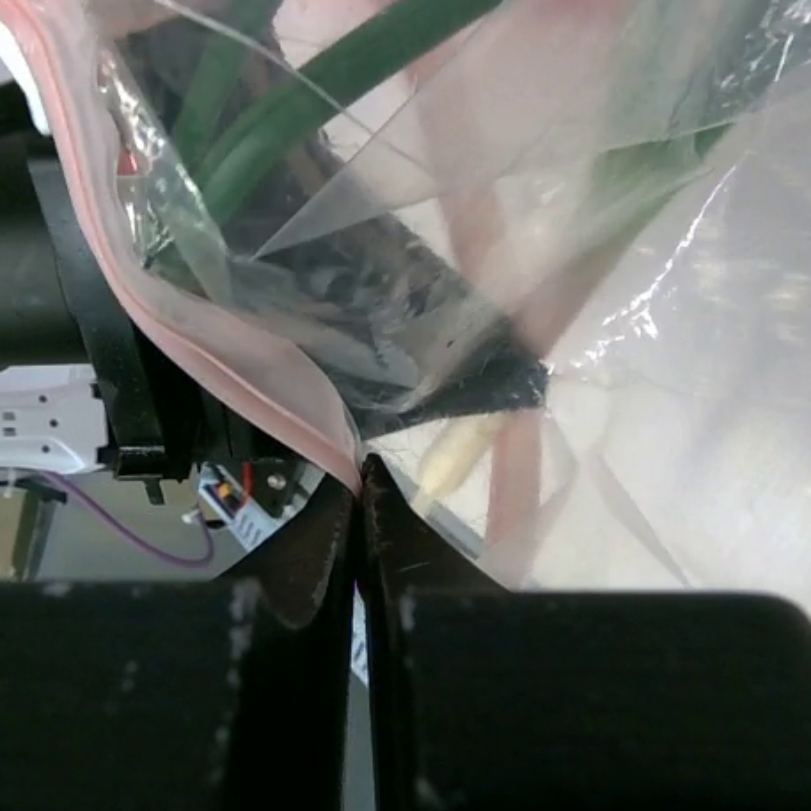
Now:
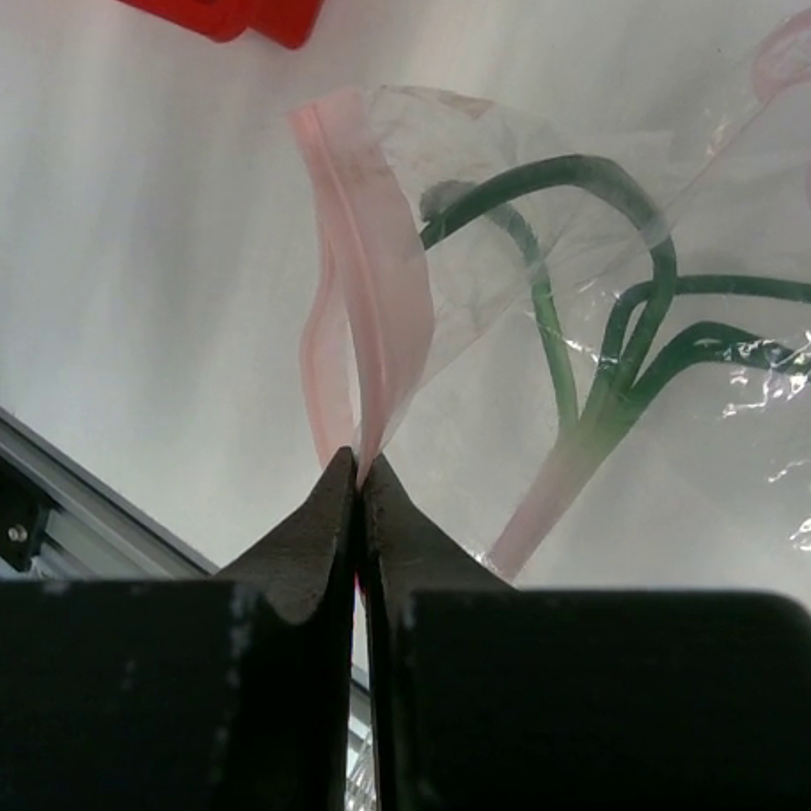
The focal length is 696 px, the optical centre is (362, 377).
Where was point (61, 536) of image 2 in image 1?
[312, 487]
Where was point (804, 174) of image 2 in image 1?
out of view
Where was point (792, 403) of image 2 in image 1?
out of view
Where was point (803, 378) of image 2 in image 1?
out of view
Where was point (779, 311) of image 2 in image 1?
out of view
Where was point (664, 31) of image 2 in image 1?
out of view
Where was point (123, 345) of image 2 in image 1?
hidden
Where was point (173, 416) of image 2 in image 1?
hidden
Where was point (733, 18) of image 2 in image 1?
out of view
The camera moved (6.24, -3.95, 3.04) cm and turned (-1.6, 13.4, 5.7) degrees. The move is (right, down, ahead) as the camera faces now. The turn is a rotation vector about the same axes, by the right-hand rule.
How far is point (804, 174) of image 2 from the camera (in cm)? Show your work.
Match in image 1: out of view, so can't triangulate
Depth by eye ≈ 28.4 cm
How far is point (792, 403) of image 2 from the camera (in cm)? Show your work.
Match in image 1: out of view, so can't triangulate
Depth by eye ≈ 29.2 cm
